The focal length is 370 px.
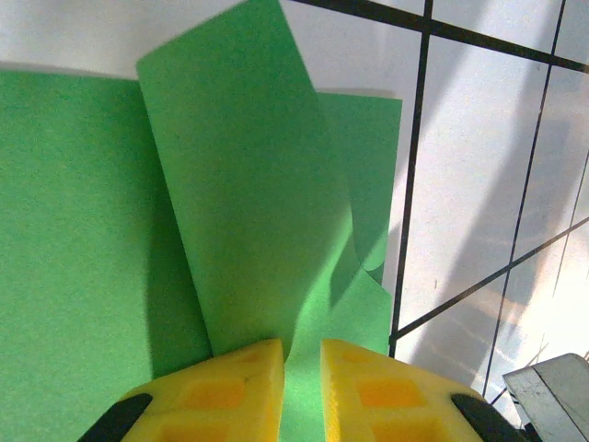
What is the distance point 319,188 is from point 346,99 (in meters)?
0.022

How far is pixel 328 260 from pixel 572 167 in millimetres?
210

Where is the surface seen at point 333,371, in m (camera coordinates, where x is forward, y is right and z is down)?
(0.073, 0.008, 0.030)

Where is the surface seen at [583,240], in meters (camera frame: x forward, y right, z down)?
(0.284, 0.228, 0.014)

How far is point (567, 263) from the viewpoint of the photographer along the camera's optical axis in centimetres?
26.9

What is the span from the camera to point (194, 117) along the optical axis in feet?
0.206

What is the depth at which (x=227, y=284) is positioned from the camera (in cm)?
7.6

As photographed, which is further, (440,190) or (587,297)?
(587,297)

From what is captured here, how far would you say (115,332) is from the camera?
0.215 feet

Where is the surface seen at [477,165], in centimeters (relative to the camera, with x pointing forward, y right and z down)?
(13.9, 7.1, -2.2)

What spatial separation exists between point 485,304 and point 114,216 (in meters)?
0.179

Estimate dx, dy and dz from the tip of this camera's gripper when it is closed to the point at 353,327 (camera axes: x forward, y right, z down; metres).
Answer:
(0.015, 0.017, -0.003)

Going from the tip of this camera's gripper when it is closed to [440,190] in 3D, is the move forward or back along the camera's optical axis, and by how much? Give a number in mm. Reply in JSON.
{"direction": "forward", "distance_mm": 32}

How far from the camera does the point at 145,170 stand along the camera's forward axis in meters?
0.062

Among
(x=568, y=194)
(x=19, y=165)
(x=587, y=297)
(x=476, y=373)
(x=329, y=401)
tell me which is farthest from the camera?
(x=587, y=297)

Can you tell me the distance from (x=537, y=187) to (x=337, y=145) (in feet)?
0.501

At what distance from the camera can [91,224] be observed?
59 mm

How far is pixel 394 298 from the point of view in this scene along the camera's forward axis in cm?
12.4

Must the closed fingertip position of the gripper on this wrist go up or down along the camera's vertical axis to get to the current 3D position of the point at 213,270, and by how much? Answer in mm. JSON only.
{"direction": "up", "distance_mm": 25}

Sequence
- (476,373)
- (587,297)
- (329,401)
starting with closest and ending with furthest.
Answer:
(329,401) < (476,373) < (587,297)

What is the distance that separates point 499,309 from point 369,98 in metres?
0.160

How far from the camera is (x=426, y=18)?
0.099 metres

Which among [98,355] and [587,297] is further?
[587,297]

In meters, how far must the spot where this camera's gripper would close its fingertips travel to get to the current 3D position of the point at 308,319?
0.010

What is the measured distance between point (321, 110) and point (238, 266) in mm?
39

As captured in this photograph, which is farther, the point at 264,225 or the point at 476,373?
the point at 476,373

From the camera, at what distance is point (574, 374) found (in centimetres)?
10.5
